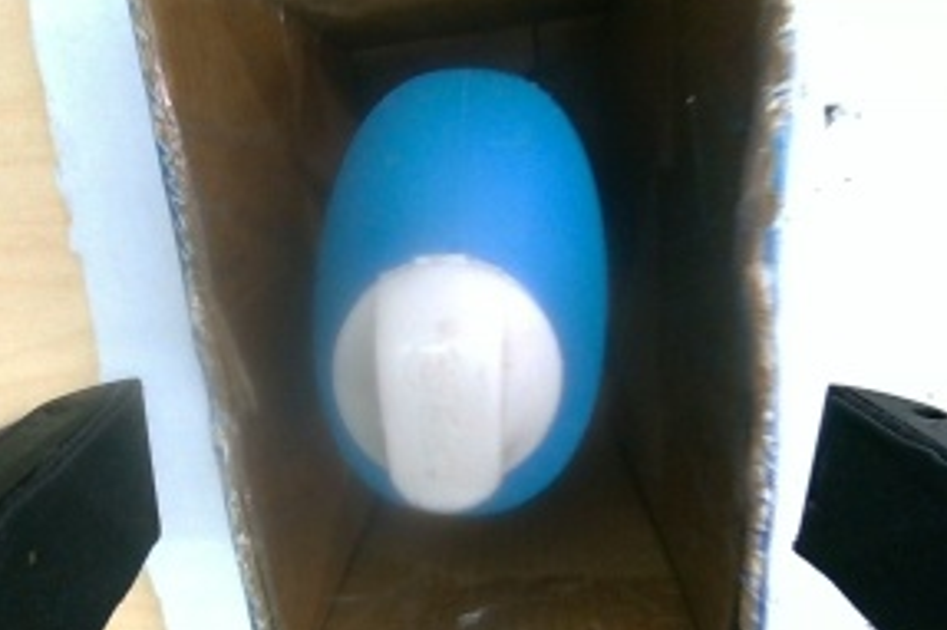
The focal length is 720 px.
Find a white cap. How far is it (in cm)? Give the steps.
Pixel: (447, 357)
Endpoints: (365, 294), (526, 455)
Apparent span = √((526 − 365)² + (455 − 294)²) = 228 px
Physical span ≈ 3.1 cm
Distance from the camera = focal length × physical span / apparent span = 720 × 3.1 / 228 = 9.8 cm
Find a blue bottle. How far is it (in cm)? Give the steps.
Pixel: (513, 216)
Endpoints: (318, 291), (605, 291)
Apparent span = 605 − 318 = 287 px
Physical span ≈ 5.0 cm
Distance from the camera = focal length × physical span / apparent span = 720 × 5.0 / 287 = 12.5 cm
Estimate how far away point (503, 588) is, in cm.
18.1
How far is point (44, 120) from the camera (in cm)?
31.0
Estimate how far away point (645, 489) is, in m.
0.208
